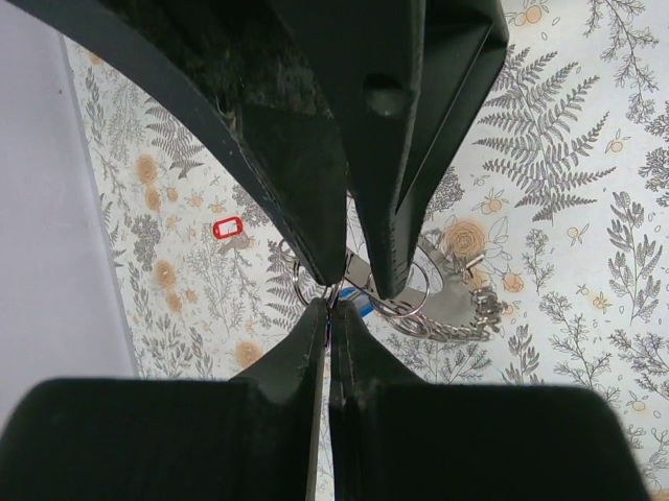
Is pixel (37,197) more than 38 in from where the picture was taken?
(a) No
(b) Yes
(a) No
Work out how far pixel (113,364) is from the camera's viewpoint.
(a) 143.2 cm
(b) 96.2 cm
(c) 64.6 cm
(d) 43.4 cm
(c) 64.6 cm
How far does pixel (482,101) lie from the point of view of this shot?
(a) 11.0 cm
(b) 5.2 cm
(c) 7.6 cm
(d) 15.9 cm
(a) 11.0 cm
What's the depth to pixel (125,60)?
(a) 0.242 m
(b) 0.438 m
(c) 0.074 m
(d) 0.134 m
(c) 0.074 m
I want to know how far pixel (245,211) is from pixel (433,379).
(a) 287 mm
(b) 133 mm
(a) 287 mm
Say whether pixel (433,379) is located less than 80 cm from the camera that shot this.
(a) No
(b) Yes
(b) Yes
